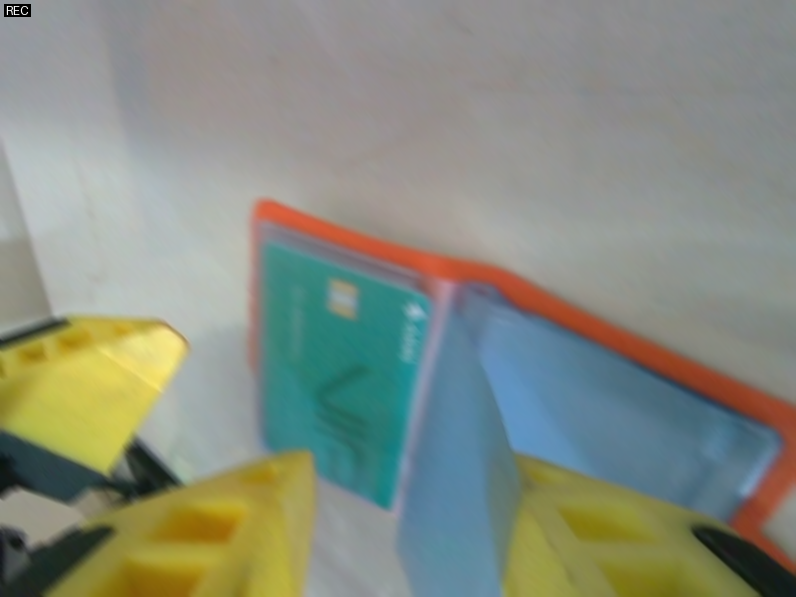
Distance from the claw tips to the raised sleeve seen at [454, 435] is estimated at 48 mm.
